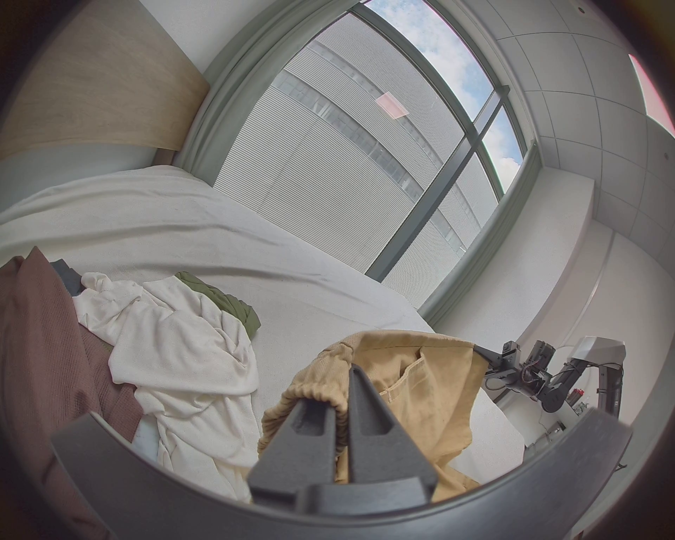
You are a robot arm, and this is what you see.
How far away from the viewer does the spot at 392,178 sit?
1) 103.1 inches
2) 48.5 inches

2

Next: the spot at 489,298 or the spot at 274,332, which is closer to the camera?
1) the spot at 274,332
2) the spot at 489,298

1

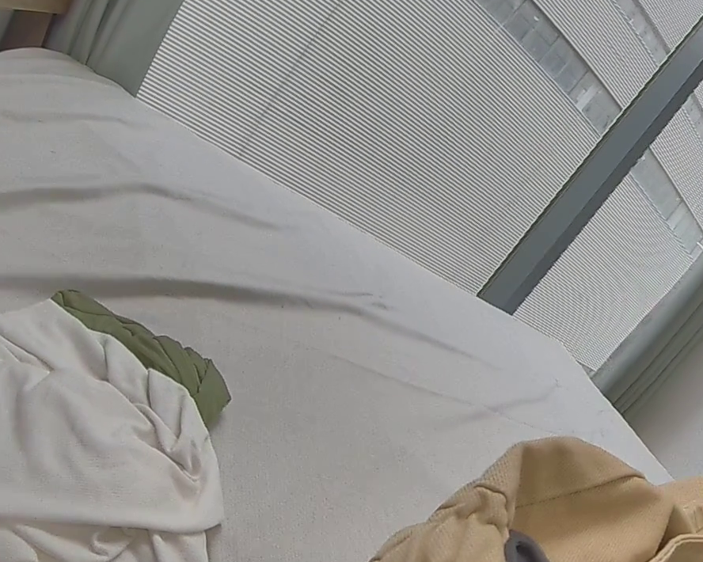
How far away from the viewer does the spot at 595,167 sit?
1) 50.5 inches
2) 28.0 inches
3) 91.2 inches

1

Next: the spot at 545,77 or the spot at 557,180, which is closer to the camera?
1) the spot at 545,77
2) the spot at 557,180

1

